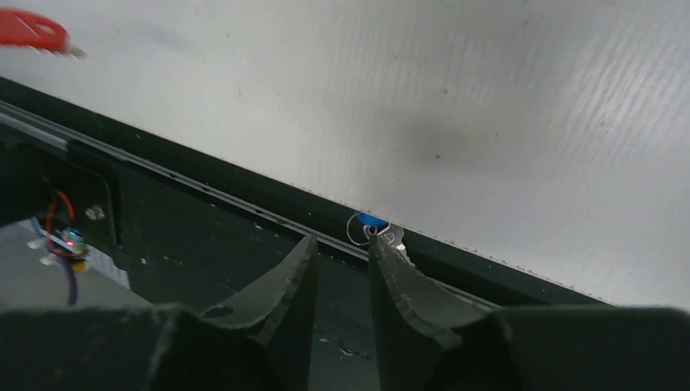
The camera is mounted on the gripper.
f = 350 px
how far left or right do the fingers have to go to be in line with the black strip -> Best guess: 90 mm right.
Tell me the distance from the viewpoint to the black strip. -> It's about 193 mm away.
